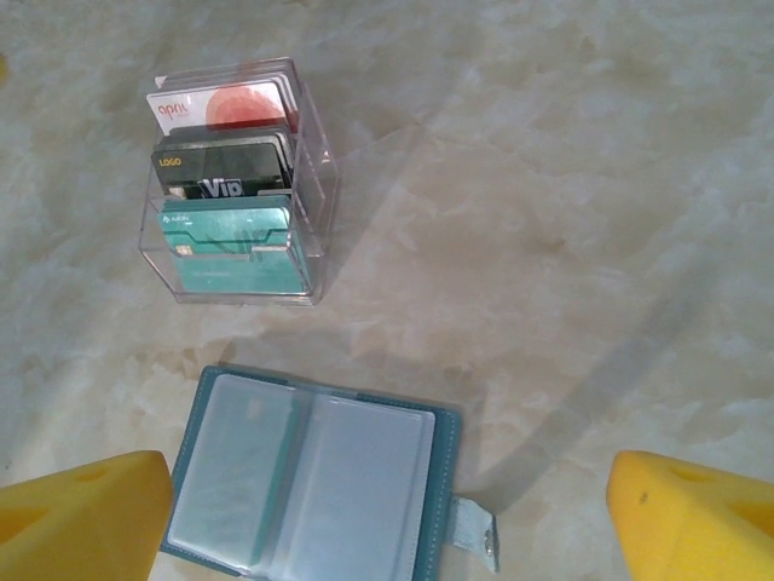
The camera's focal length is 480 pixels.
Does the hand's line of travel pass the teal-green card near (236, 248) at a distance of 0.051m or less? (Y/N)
N
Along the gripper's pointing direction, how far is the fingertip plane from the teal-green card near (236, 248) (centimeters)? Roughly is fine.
20cm along the approach axis.
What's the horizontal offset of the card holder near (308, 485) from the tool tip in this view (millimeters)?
Something like 41mm to the left.
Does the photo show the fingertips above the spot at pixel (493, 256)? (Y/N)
N.
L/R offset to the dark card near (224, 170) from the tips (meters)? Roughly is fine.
Roughly 0.10m to the left for the dark card near (224, 170).
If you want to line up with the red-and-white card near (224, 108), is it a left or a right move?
Left.
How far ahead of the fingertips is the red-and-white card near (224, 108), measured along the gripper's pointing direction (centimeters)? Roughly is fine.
Still 23cm.
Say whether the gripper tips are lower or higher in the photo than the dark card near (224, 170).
The gripper tips are lower in the photo.
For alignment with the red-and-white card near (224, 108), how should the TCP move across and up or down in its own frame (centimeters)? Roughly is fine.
To line the gripper up with the red-and-white card near (224, 108) in its own frame, it should move 9cm to the left and 5cm up.
